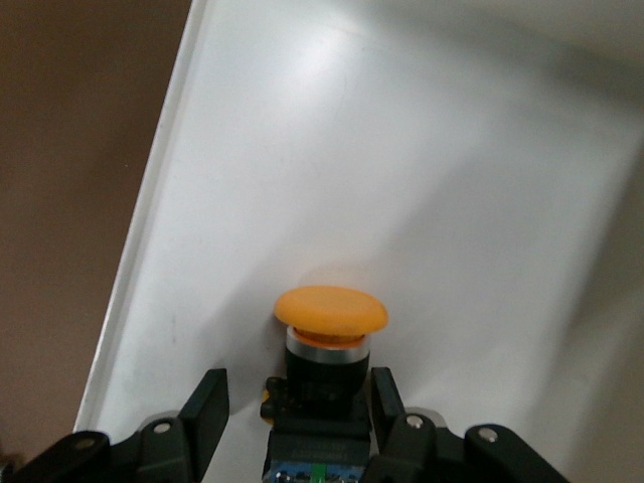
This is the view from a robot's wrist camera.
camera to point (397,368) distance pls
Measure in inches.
~6.2in.
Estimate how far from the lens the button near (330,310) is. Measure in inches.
~4.8in.
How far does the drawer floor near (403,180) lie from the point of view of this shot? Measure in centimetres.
~14.6cm.
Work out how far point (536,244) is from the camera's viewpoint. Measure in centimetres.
~15.1cm.
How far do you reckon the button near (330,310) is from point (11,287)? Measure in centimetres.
~38.1cm.
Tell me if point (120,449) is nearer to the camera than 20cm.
Yes.
